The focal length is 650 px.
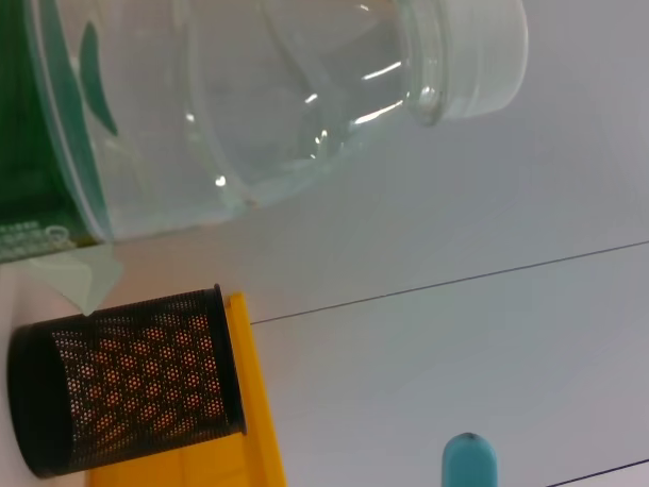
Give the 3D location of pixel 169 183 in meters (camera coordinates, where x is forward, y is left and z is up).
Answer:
(0.122, 0.029, 0.011)

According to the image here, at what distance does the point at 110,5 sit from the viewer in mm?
111

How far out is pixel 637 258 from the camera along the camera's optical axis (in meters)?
0.619

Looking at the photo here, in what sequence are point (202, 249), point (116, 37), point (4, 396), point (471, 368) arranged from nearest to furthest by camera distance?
point (116, 37), point (4, 396), point (202, 249), point (471, 368)

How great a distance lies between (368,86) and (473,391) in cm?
60.4

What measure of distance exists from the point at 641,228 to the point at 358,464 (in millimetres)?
380

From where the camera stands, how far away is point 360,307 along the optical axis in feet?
1.875

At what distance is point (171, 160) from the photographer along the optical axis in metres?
0.119

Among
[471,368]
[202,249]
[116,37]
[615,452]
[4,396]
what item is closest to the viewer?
[116,37]

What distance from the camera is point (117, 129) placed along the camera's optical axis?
0.372 feet

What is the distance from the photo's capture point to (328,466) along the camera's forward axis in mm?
710

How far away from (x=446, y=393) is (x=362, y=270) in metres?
0.212

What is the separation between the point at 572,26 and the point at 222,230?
285 millimetres

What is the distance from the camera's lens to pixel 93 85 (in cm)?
11.0

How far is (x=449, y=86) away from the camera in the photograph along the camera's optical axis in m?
0.138

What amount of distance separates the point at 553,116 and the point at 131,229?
1.425ft

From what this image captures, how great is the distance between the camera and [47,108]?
0.352 ft

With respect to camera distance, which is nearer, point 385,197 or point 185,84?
point 185,84

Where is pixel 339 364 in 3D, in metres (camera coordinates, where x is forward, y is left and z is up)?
(0.611, -0.015, -0.114)

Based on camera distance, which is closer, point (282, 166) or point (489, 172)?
point (282, 166)

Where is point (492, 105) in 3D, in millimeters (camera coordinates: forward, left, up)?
(144, -37, 30)

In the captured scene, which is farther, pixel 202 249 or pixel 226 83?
pixel 202 249

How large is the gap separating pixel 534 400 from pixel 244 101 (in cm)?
68.2
